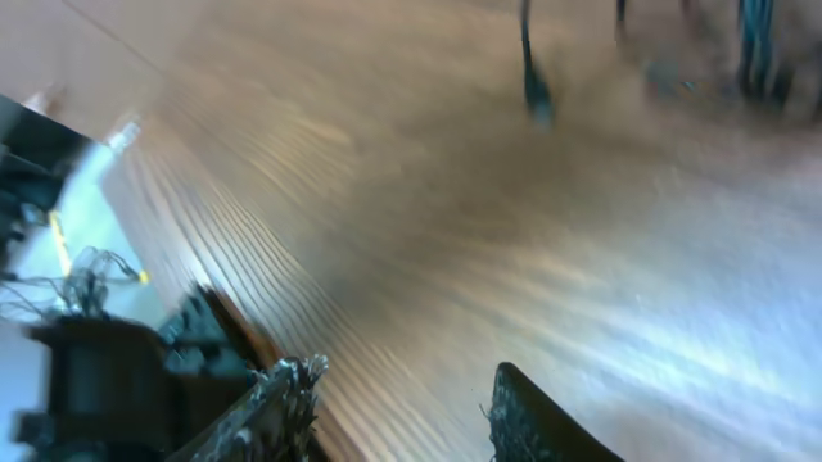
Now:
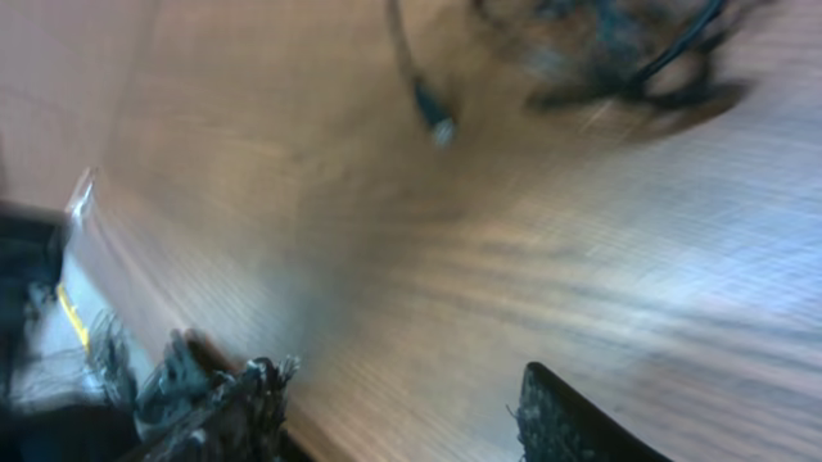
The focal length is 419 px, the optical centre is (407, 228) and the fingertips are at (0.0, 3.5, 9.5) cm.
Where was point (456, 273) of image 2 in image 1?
[495, 291]
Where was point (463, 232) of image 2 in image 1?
[510, 254]
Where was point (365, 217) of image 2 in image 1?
[414, 220]
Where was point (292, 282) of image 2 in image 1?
[324, 263]
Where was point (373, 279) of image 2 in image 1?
[409, 277]
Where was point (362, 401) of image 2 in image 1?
[376, 390]
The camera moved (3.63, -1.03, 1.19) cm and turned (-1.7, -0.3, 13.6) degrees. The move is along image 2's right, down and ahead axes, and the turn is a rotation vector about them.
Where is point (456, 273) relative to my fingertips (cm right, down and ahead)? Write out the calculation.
Same point in image 1: (495, 291)
Lens distortion: small
Corrected for the turn = (495, 291) rotated by (1.7, 0.3, -13.6) degrees = (508, 256)
Shift in x = 508 − 456 = 52 px
Pixels from centre = 508 − 407 = 101 px
Depth = (focal length × move right − pixels from centre × move ahead) / shift = (419 × 3.63 − 101 × 1.19) / 52 = (1520.97 − 120.19) / 52 = 1400.78 / 52 = 26.9 cm
Right of the camera = (x − centre x) × depth / focal length = (456 − 407) × 26.9 / 419 = 3.1 cm
Down from the camera = (y − centre y) × depth / focal length = (273 − 228) × 26.9 / 419 = 2.9 cm
From the fingertips = (right, down, depth) − fingertips = (3.1, 2.9, 26.9) − (0.0, 3.5, 9.5) = (3.1, -0.6, 17.4) cm
If I closed now, would that point be between the fingertips? no
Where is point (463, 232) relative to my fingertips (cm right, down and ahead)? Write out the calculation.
Same point in image 1: (510, 254)
Lens distortion: small
Corrected for the turn = (510, 254) rotated by (1.7, 0.3, -13.6) degrees = (514, 216)
Shift in x = 514 − 463 = 51 px
Pixels from centre = 514 − 407 = 107 px
Depth = (focal length × move right − pixels from centre × move ahead) / shift = (419 × 3.63 − 107 × 1.19) / 51 = (1520.97 − 127.33) / 51 = 1393.64 / 51 = 27.3 cm
Right of the camera = (x − centre x) × depth / focal length = (463 − 407) × 27.3 / 419 = 3.6 cm
Down from the camera = (y − centre y) × depth / focal length = (232 − 228) × 27.3 / 419 = 0.3 cm
From the fingertips = (right, down, depth) − fingertips = (3.6, 0.3, 27.3) − (0.0, 3.5, 9.5) = (3.6, -3.2, 17.8) cm
If I closed now, would that point be between the fingertips? no
